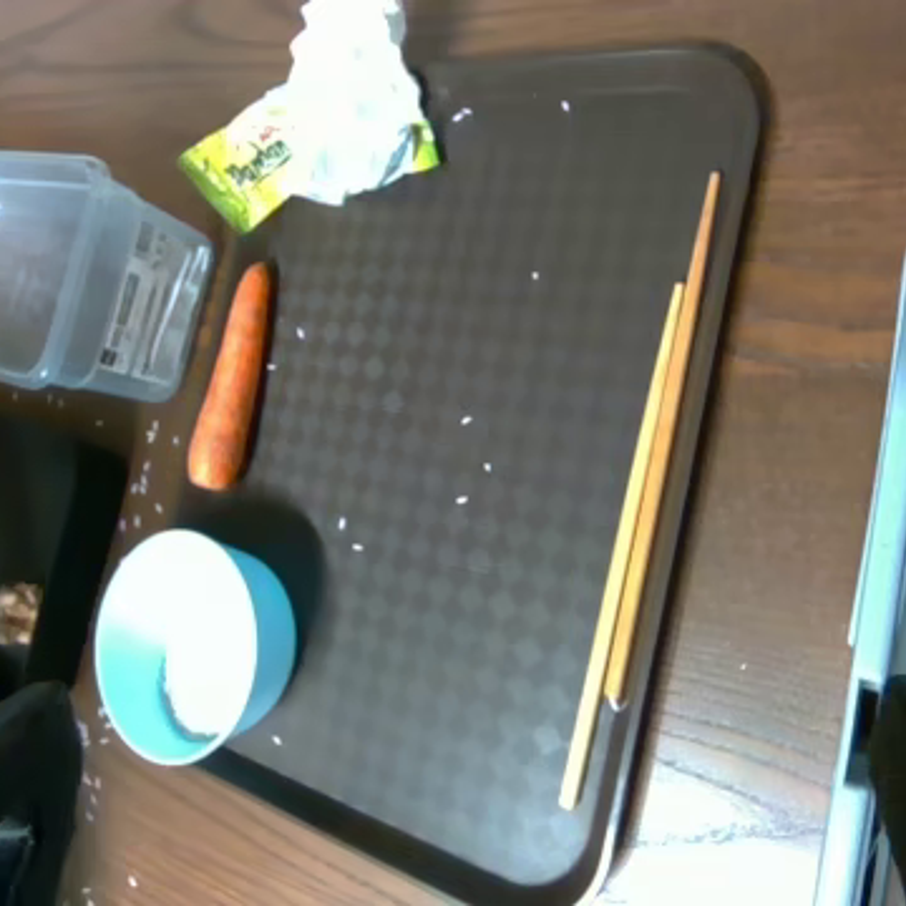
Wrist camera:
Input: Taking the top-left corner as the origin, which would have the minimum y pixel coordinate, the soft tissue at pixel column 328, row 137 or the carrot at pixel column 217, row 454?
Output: the soft tissue
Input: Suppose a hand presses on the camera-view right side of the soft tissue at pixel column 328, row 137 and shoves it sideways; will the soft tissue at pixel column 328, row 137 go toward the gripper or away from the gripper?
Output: away from the gripper
